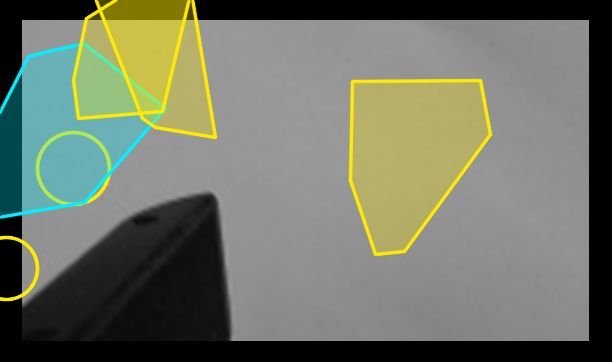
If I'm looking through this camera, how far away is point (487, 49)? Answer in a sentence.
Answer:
The scene depth at point (487, 49) is 20.5 cm.
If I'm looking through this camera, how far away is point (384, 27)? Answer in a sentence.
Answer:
From where the picture was taken, point (384, 27) is about 21.4 cm away.
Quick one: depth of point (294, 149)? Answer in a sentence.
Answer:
Judging by eye, point (294, 149) is 18.4 cm from the camera.
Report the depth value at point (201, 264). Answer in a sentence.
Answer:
Relative to the camera, point (201, 264) sits at a depth of 8.9 cm.
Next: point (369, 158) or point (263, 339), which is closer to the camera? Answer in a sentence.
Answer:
Comparing how far point (369, 158) and point (263, 339) are from the camera, the nearer is point (263, 339).
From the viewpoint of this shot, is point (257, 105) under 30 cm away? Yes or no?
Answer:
Yes
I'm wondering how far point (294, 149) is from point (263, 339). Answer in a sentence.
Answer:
The estimated distance from point (294, 149) to point (263, 339) is 5.5 cm.
